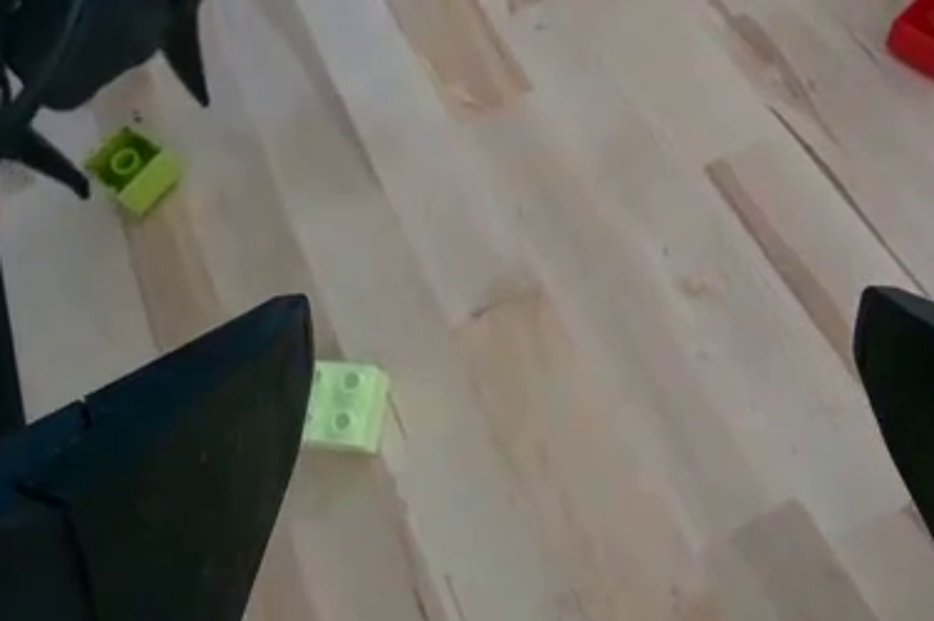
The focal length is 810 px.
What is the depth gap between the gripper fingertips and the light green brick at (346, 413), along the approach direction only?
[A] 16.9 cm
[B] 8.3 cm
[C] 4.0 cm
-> A
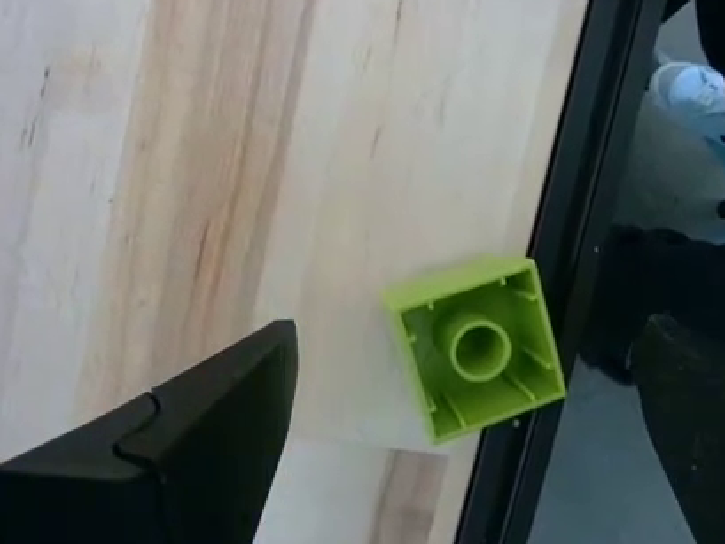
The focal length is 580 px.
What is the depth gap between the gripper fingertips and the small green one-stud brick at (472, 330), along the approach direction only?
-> 1.9 cm
